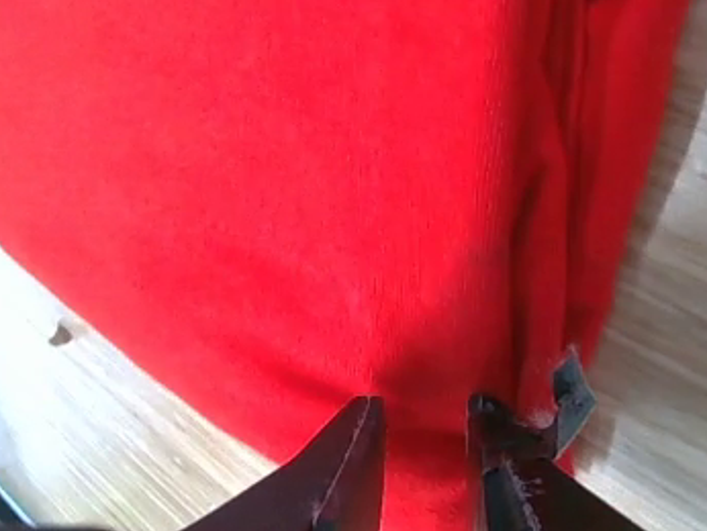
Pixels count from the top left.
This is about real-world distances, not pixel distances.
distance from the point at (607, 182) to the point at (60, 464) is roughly 37 centimetres
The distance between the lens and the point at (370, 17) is 12 centimetres.
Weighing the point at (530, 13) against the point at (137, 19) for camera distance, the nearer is the point at (530, 13).
